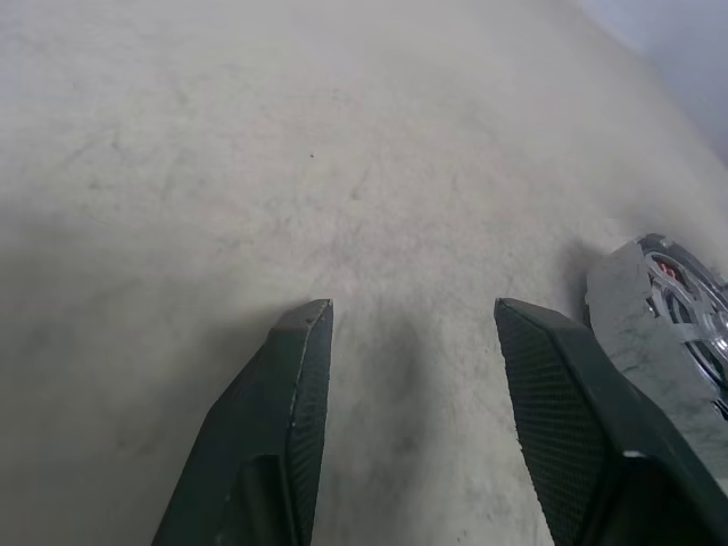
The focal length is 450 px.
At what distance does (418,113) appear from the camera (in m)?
0.192

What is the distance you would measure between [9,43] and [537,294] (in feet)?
0.565

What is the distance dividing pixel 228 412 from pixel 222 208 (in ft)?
0.187

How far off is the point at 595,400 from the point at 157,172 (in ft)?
0.341

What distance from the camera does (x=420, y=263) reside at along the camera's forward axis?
0.138 m

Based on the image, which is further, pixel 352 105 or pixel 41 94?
pixel 352 105

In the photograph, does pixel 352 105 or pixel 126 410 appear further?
pixel 352 105

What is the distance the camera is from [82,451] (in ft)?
0.234

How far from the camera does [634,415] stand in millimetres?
62

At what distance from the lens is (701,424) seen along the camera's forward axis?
0.421ft

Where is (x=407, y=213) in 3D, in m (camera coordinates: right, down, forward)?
(0.014, -0.021, 0.148)

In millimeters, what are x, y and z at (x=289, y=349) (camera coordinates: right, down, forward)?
(-14, 14, 86)

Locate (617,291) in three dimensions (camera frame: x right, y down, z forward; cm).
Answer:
(9.7, 0.5, 17.2)

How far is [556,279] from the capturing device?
0.180 meters

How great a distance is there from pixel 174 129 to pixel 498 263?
0.113m

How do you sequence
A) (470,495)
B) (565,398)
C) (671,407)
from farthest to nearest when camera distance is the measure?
(671,407), (470,495), (565,398)

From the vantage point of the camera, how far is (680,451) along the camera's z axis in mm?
60

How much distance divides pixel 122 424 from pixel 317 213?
0.236ft

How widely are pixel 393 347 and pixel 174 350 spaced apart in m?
0.052

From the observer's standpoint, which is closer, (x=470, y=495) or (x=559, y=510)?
(x=559, y=510)

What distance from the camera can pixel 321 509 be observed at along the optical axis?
82 mm

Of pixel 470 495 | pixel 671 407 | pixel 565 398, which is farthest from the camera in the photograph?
pixel 671 407

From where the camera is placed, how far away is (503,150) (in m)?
0.219
